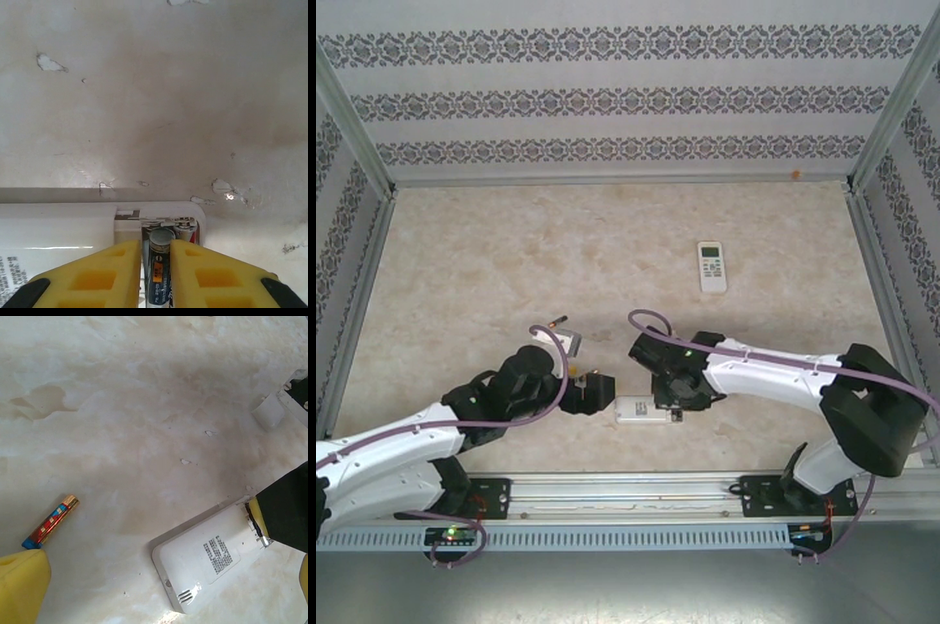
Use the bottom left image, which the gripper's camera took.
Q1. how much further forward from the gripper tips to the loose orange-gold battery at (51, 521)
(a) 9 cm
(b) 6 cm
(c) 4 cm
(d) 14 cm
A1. b

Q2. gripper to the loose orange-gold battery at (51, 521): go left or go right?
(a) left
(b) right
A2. a

